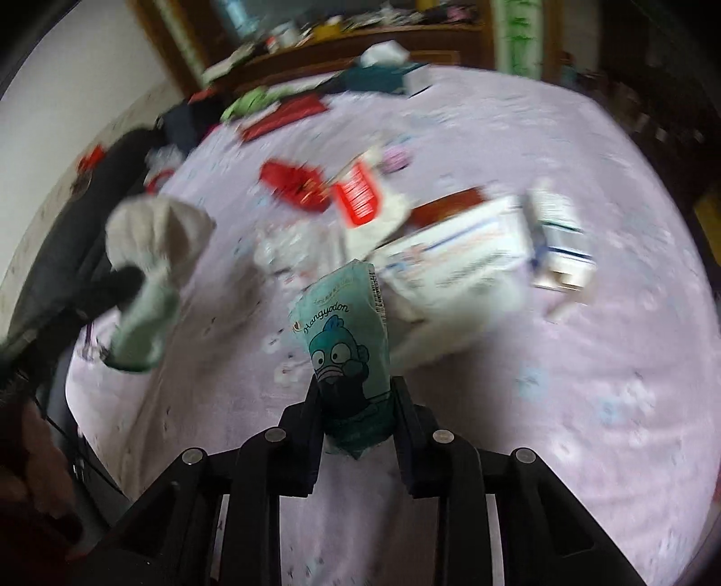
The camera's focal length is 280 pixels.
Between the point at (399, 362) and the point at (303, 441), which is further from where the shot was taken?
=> The point at (399, 362).
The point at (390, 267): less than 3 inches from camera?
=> Nope.
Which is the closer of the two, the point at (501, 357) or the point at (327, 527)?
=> The point at (327, 527).
